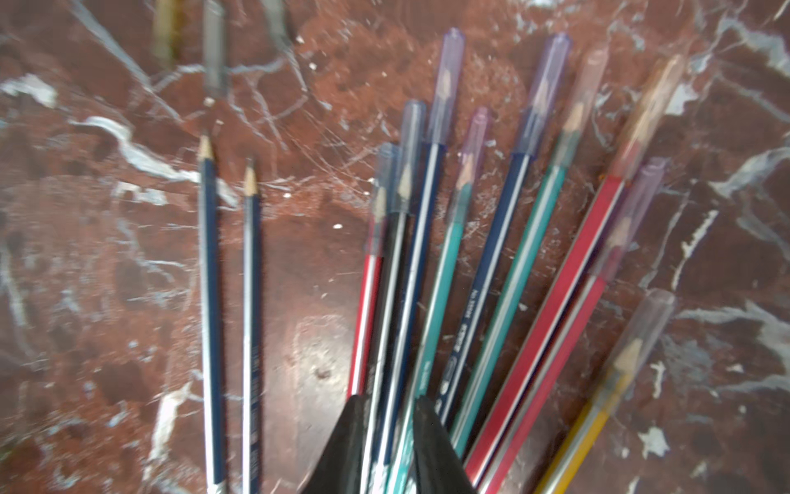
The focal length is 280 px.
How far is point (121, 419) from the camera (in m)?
0.151
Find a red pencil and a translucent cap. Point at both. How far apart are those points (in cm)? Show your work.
Red pencil: at (643, 122), depth ≈ 10.6 cm
Translucent cap: at (451, 59), depth ≈ 12.0 cm
Difference in the image plane ≈ 7.7 cm
Depth difference = 12.0 - 10.6 = 1.4 cm
Distance = √(difference in the image plane² + depth difference²) = √(7.7² + 1.4²) = 7.8 cm
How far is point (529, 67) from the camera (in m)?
0.119
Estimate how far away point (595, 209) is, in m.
0.106
